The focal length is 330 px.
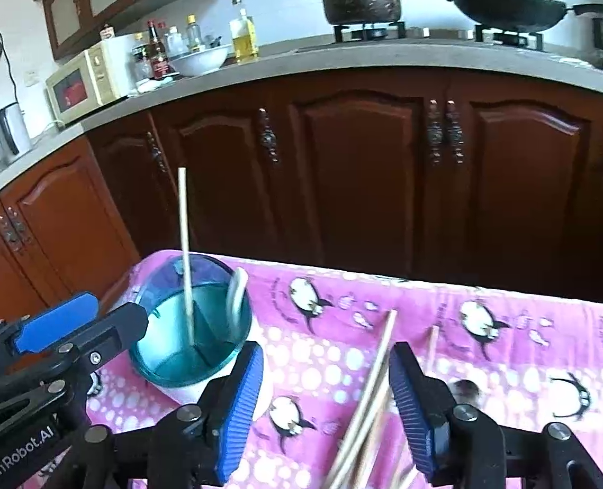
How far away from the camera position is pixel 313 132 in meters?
0.749

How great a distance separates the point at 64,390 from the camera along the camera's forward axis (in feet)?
0.253

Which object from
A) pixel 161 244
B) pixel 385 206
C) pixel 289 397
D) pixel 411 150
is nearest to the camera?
pixel 289 397

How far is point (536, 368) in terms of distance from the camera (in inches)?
9.83

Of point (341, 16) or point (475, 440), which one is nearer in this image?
point (475, 440)

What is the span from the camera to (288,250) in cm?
101.2

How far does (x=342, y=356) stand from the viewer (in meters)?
0.337

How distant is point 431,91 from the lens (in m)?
0.590

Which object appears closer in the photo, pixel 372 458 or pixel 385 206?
pixel 372 458

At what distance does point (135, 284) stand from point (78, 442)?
0.466 meters

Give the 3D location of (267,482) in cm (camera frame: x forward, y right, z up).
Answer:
(23.9, -3.4, -21.5)

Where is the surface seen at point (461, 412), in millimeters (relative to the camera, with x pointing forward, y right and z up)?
(74, 44, -46)

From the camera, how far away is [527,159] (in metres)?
0.584

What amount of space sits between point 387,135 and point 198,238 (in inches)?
29.10

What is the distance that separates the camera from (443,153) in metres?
0.660

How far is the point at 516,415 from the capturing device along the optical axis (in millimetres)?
232

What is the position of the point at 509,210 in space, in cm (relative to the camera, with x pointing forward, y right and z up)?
(66.9, 49.5, 9.1)

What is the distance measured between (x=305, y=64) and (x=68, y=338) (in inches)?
26.99

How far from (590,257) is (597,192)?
199 millimetres

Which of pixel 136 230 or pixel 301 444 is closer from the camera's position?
pixel 301 444

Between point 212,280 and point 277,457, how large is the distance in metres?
0.181

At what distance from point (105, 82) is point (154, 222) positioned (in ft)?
2.142

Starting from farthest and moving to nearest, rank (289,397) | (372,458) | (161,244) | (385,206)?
1. (161,244)
2. (385,206)
3. (289,397)
4. (372,458)
